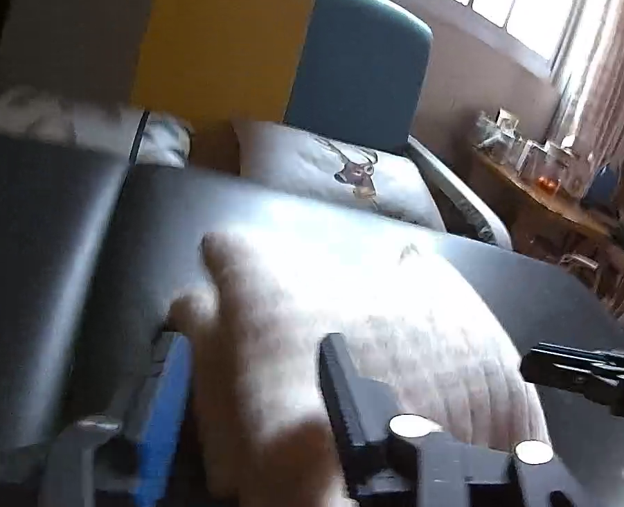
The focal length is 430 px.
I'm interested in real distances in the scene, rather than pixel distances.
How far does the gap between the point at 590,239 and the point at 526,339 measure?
123.1 cm

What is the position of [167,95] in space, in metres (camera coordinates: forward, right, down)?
(0.948, -0.345, -0.387)

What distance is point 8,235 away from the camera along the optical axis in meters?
0.287

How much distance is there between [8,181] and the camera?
0.341 meters

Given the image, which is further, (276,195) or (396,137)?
(396,137)

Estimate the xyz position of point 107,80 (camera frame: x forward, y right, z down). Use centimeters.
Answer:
(89.0, -48.8, -42.1)

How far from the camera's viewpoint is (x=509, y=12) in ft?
4.585

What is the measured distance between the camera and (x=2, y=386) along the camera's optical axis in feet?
0.630

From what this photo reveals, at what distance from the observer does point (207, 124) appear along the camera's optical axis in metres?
1.003

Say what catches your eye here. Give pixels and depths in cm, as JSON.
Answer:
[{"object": "cluttered desk", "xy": [563, 188], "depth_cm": 146.5}]

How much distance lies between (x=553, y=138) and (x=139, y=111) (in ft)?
5.394

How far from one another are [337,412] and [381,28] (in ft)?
3.811

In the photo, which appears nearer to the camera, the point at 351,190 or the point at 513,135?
the point at 351,190

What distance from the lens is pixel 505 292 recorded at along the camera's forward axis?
57.1 centimetres

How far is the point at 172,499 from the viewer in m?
0.193

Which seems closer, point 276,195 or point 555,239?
point 276,195

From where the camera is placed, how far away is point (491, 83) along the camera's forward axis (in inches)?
58.64

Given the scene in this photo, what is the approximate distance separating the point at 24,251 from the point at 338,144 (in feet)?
2.645
